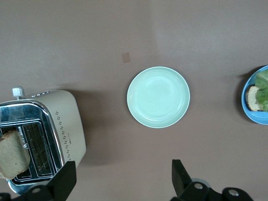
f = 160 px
Input: What is the forward (approach-axis) distance from the jaw tips to the toaster located at <68, 126>?
Output: Around 10.6 inches.
Input: teleop check: sideways distance from claw to the toaster located at <68, 126>?
Output: Left: 6.7 inches.
